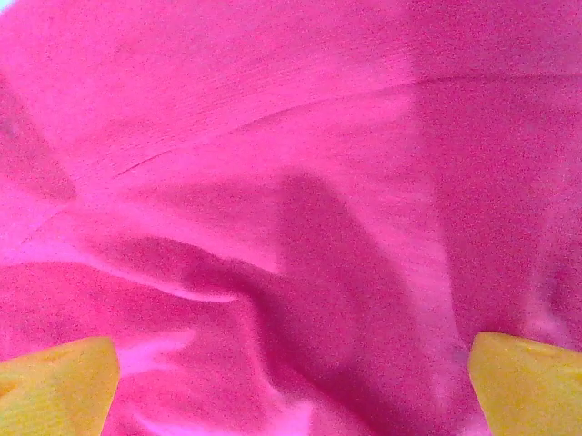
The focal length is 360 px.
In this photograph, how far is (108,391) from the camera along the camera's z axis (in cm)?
9.0

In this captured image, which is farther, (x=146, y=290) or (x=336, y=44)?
(x=146, y=290)

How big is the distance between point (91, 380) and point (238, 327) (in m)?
0.04

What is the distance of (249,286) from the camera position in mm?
107

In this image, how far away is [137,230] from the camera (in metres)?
0.11

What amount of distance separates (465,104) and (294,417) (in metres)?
0.10

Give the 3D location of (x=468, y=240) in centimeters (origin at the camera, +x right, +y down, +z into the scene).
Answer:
(4.5, 0.5, 8.8)

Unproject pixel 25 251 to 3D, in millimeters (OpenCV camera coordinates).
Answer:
(-92, 11, 125)

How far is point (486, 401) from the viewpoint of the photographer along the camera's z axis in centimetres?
8.7

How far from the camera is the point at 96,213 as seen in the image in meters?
0.11

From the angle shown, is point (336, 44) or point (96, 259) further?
point (96, 259)

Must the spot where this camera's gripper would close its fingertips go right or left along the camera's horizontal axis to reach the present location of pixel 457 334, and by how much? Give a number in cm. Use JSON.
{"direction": "right", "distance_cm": 4.5}

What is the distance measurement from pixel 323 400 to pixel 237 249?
0.174ft

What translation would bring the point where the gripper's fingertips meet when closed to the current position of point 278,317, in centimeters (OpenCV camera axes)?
(-0.4, -0.5, 1.5)

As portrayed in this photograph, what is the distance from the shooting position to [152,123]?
0.324 ft

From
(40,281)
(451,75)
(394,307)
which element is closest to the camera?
(451,75)

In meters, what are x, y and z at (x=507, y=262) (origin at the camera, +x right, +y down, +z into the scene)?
(0.053, 0.011, 0.085)

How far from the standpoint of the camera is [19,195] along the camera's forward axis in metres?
0.12

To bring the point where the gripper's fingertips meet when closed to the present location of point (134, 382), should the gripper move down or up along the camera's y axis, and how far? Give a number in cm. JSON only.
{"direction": "down", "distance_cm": 2.4}

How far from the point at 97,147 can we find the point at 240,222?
0.05m

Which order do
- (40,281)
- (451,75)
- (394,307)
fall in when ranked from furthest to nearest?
(40,281)
(394,307)
(451,75)

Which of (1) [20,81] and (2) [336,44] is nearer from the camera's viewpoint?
(2) [336,44]

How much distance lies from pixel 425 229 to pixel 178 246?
0.07 m

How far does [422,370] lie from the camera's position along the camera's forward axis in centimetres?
10.1

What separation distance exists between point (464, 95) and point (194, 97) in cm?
6.5

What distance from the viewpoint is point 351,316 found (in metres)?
0.10

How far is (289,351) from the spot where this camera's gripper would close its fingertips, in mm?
18
